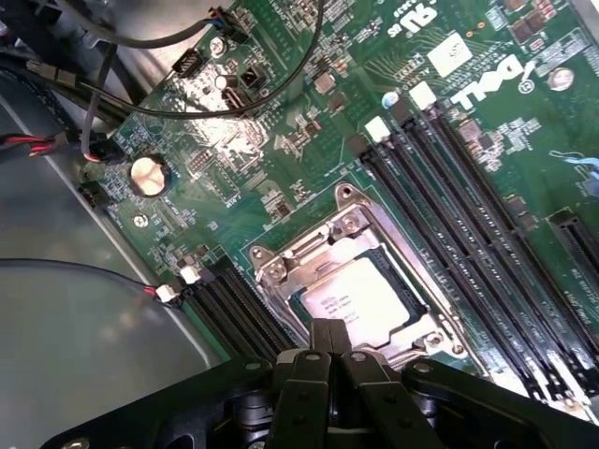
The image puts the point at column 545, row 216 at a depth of 153 mm.
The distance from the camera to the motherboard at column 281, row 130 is 171 mm.
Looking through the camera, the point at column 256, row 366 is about 103 mm away.
